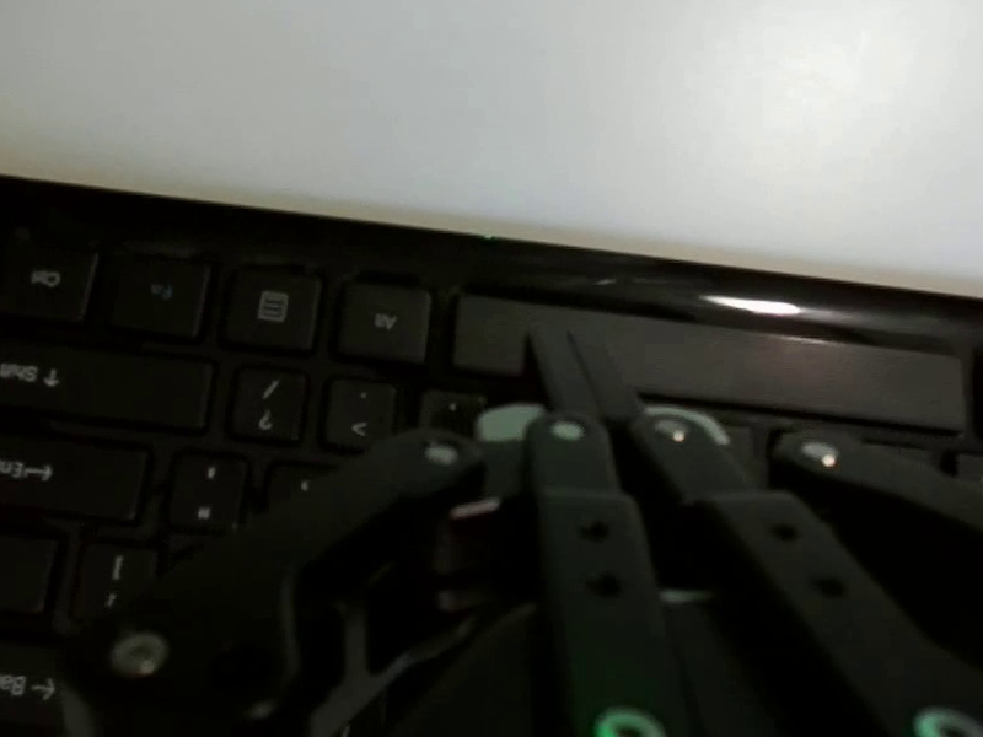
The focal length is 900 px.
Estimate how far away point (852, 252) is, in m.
0.218
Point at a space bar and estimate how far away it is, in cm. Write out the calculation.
Position in the image: (774, 372)
Edge pixels: (455, 332), (962, 396)
Span in the image = √((962 − 455)² + (396 − 332)²) = 511 px
True span ≈ 11.0 cm
Distance = focal length × true span / span in the image = 900 × 11.0 / 511 = 19.4 cm
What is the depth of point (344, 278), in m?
0.197
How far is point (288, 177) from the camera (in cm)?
21.5
